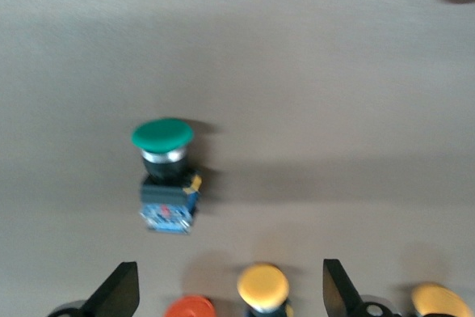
Verify: TCP axis passes within 1.5 inches of the green-capped button.
Answer:
No
Robot, how far are your fingertips from the yellow cap seen at x=262, y=286 (inches)? No need to be exact. Don't use digits.
Answer:
Four inches
